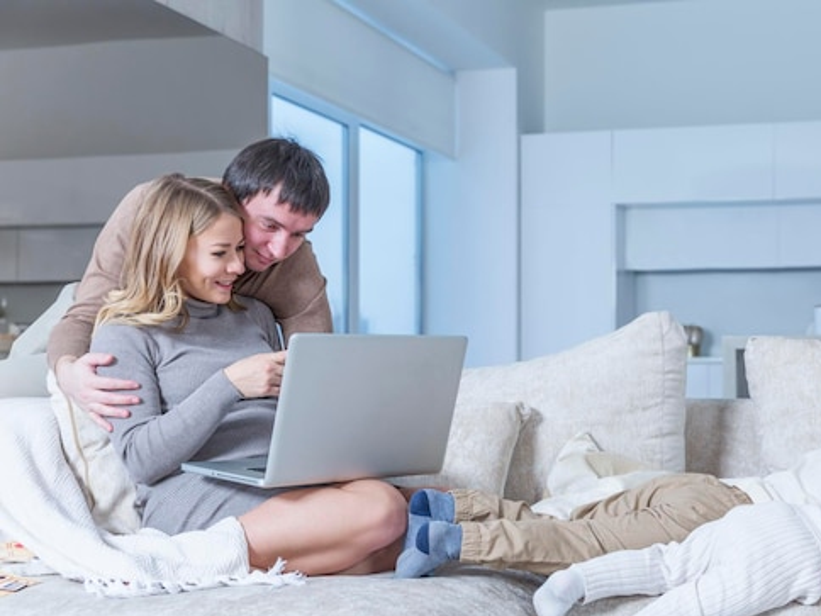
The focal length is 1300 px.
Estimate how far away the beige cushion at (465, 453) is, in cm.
272.9
